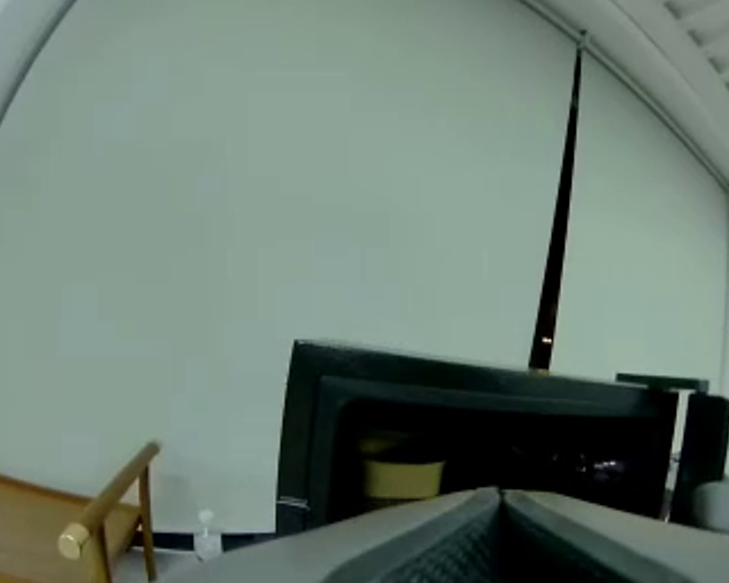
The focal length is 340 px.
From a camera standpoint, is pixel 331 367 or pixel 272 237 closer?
pixel 331 367

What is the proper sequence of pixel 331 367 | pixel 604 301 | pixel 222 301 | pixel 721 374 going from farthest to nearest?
pixel 721 374
pixel 604 301
pixel 222 301
pixel 331 367

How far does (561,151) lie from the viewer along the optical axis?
46.08 inches

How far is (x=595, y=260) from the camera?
1.16 metres

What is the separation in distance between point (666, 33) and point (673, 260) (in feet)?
4.13

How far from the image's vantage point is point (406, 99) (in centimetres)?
102.0

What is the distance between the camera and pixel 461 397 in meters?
0.24

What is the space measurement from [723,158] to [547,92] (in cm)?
161.7

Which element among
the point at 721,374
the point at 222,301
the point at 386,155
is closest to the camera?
the point at 222,301

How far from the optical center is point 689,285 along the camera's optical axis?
1.35m

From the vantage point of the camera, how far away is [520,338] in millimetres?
1064

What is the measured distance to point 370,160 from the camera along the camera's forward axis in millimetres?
980

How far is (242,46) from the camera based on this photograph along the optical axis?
2.987ft

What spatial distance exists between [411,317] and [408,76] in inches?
29.99

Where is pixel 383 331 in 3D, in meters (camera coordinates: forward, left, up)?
(0.956, -0.050, -0.108)

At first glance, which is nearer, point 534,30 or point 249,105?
point 249,105

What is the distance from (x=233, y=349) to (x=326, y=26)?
3.114 feet

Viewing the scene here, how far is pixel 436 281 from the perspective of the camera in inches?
39.58

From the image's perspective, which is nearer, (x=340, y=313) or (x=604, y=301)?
(x=340, y=313)

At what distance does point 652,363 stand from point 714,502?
1667mm

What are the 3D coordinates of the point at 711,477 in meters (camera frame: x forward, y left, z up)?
(0.182, -0.309, -0.179)

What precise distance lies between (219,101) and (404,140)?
0.51 meters

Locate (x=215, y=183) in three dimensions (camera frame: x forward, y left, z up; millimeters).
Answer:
(879, 376, 262)
